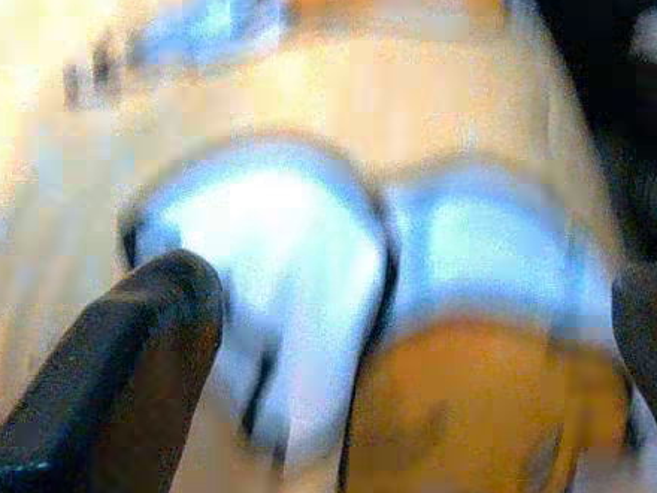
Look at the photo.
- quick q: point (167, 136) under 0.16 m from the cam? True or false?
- False
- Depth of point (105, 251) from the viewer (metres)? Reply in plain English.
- 0.231 m, roughly.
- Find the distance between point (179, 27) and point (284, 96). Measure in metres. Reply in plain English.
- 0.081 m or so.
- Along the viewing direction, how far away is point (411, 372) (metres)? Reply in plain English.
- It's 0.224 m away.
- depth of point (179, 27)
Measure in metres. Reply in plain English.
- The depth is 0.287 m.
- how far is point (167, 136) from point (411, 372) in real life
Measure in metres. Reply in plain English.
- Around 0.133 m.
